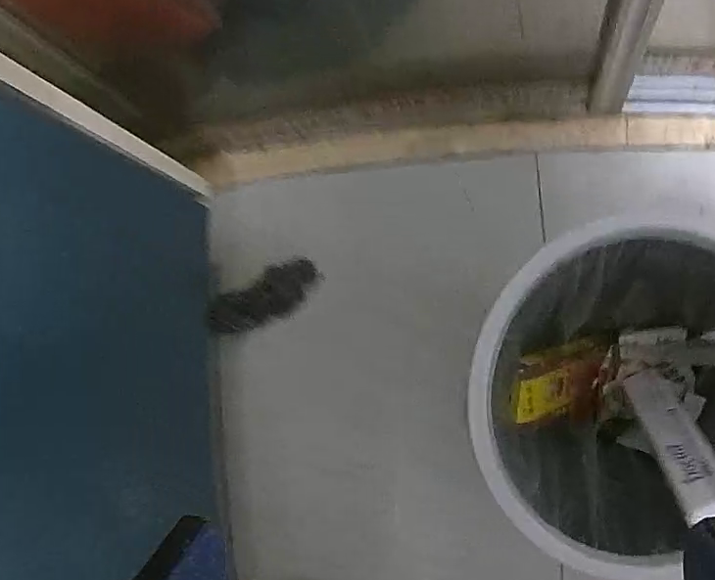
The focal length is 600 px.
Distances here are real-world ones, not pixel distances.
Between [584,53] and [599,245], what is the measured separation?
288mm

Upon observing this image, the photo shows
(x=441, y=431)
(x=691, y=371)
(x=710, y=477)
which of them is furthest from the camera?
(x=441, y=431)

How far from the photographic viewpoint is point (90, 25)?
1.647 feet

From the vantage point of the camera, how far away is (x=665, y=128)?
635 mm

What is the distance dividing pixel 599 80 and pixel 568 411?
14.36 inches

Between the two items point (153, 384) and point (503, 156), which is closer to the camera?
point (153, 384)

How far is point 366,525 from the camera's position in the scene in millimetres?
644

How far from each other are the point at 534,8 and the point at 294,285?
0.406m

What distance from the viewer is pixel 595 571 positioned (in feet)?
1.073

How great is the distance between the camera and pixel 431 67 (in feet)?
2.060

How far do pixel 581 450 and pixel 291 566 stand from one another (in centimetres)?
37.8

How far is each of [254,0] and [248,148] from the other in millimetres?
277

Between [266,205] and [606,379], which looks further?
[266,205]

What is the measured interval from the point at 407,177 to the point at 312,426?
311 millimetres

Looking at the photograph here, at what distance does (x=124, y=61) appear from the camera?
57.8 centimetres

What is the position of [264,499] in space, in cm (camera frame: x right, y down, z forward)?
(-11.5, 24.5, 67.5)

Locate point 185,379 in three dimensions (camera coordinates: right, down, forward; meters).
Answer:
(-0.169, 0.084, 0.561)

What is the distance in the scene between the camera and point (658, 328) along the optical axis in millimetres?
482

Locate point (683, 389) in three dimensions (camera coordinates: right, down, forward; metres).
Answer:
(0.294, 0.087, 0.479)

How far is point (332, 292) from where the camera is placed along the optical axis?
697 millimetres

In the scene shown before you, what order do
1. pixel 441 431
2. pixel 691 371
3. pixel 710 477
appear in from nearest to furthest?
pixel 710 477
pixel 691 371
pixel 441 431

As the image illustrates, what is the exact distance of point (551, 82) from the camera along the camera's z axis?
2.141 feet

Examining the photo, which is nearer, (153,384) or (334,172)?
(153,384)
